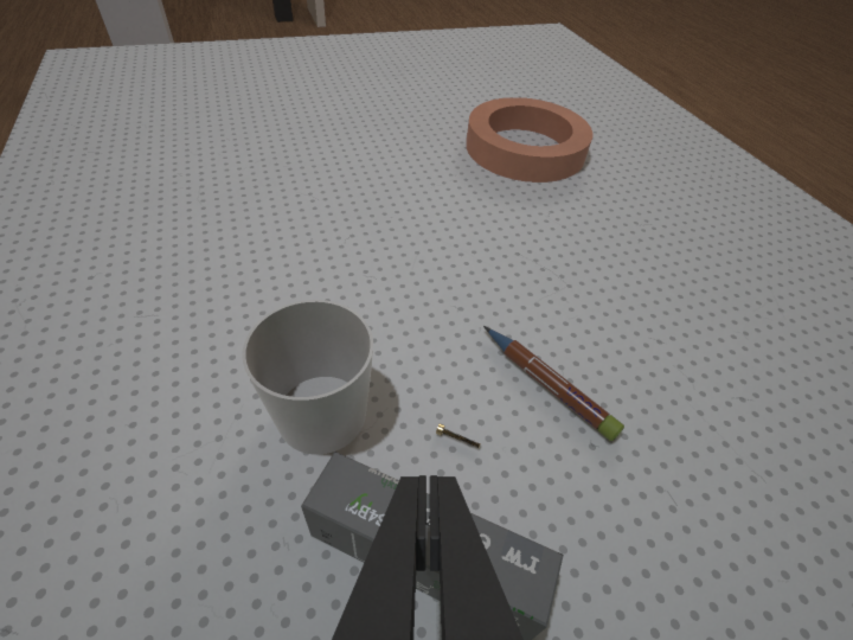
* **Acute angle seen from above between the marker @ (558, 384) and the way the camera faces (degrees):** 46 degrees
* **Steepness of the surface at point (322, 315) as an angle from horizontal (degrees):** 85 degrees
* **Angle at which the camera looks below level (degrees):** 48 degrees
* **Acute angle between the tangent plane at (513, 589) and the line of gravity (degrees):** 90 degrees
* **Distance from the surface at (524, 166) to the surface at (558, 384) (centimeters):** 21.8 cm
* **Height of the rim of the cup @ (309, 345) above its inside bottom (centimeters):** 5.4 cm
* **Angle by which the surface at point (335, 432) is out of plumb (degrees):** 6 degrees
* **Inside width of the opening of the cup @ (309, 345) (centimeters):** 5.3 cm
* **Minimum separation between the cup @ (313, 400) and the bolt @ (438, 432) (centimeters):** 3.7 cm
